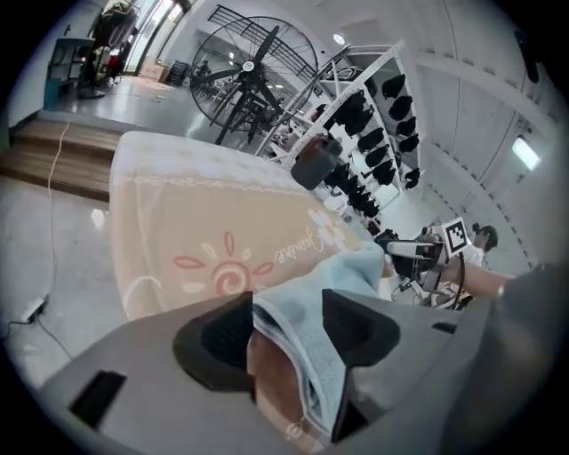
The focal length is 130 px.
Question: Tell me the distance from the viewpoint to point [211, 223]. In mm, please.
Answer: 158 mm

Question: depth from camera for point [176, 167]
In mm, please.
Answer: 172 mm

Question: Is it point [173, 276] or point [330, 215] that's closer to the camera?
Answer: point [173, 276]

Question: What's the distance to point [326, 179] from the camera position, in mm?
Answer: 1148 mm

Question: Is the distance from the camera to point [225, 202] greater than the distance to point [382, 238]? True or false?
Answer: false

